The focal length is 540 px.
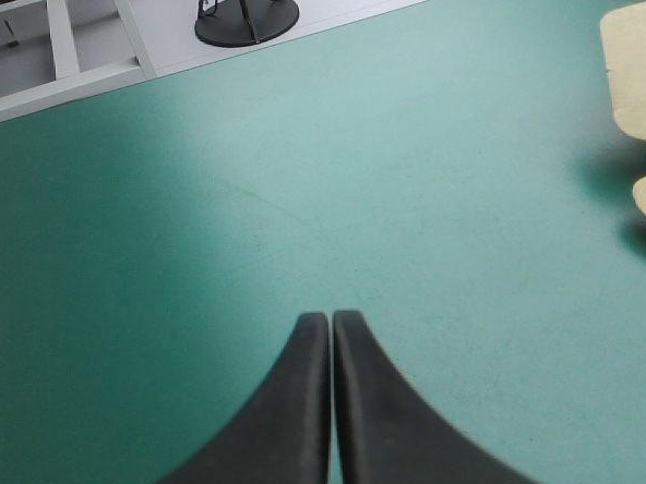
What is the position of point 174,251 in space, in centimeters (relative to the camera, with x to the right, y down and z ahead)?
(-11.5, 0.7, 42.0)

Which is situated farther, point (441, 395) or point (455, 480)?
point (441, 395)

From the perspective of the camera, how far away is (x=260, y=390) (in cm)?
8.6

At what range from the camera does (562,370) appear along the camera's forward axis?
0.316 m

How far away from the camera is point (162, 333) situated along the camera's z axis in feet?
1.206

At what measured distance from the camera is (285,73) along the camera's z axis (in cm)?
58.2

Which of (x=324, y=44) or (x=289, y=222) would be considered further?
(x=324, y=44)

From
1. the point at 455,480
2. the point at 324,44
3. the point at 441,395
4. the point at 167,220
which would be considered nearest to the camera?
the point at 455,480

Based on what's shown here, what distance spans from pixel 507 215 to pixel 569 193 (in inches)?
2.01

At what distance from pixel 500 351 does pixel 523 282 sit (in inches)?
2.20

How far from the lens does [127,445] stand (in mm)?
317

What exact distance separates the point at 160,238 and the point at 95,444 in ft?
0.533

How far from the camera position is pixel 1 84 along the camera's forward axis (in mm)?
2640

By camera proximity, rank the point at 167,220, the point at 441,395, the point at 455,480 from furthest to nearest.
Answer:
1. the point at 167,220
2. the point at 441,395
3. the point at 455,480

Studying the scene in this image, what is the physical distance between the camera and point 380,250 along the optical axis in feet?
1.290

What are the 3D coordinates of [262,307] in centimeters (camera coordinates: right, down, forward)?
(-4.1, 4.5, 37.1)

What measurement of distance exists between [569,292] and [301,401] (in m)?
0.312

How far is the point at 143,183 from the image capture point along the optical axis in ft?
1.580

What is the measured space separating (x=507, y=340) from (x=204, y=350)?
0.190 meters

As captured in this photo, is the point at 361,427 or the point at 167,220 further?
the point at 167,220

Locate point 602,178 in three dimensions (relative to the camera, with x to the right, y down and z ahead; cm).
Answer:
(21.5, -4.9, 41.5)

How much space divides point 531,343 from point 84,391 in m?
0.275

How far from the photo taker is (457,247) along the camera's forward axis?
38.6cm
